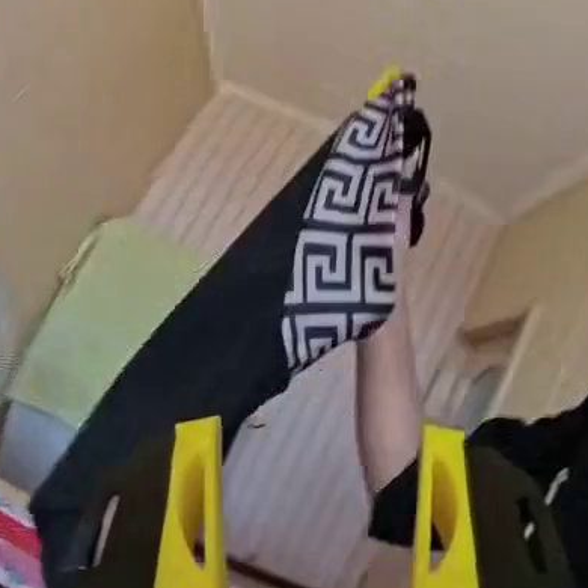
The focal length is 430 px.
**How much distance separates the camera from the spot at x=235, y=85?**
350 centimeters

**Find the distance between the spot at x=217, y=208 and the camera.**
314 centimeters

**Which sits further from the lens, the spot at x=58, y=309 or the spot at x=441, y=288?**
the spot at x=441, y=288

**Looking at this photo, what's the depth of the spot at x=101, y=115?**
230 centimeters

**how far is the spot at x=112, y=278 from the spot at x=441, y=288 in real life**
244 centimeters

